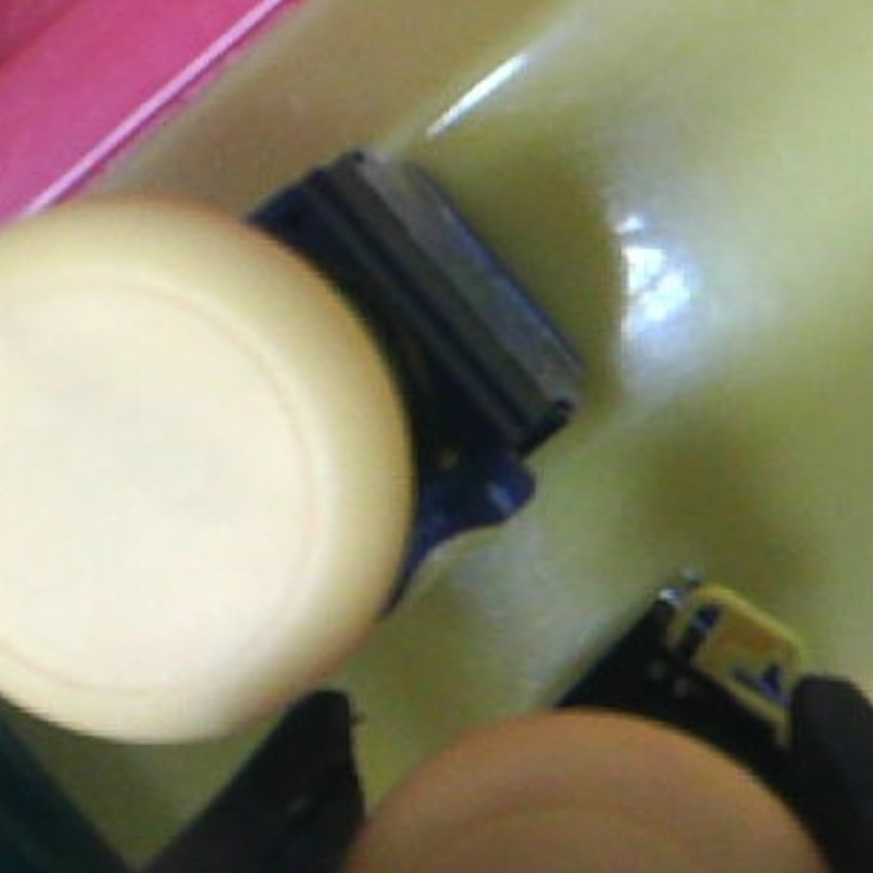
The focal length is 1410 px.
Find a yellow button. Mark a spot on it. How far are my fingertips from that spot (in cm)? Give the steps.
Where the fingertips would meet: pixel (603, 800), depth ≈ 11.7 cm
Yellow button: pixel (147, 490), depth ≈ 9.6 cm
Forward = object depth - fingertip depth = 9.6 - 11.7 = -2.1 cm
Right of the fingertips ≈ -3.2 cm
Down from the fingertips ≈ -2.7 cm
Total distance = √(forward² + right² + down²) = √((-2.1)² + (-3.2)² + (-2.7)²) = 4.7 cm
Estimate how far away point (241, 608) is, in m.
0.097
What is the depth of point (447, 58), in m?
0.157
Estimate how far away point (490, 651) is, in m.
0.177
